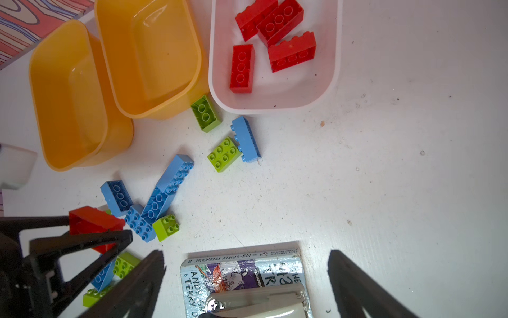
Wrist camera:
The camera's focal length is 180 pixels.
Pretend the robot grabs the red lego at 92,220 and brings it to the white container at 274,103. Does the gripper carry it left or right in the frame?
right
Assuming the white container at 274,103 stays put, should the red lego at 92,220 be carried down or up in the picture to reach it?
up
i'm wondering: would 5.1 centimeters forward take the fingertips past the red lego at 92,220? Write 1 for yes and 0 for no.
0
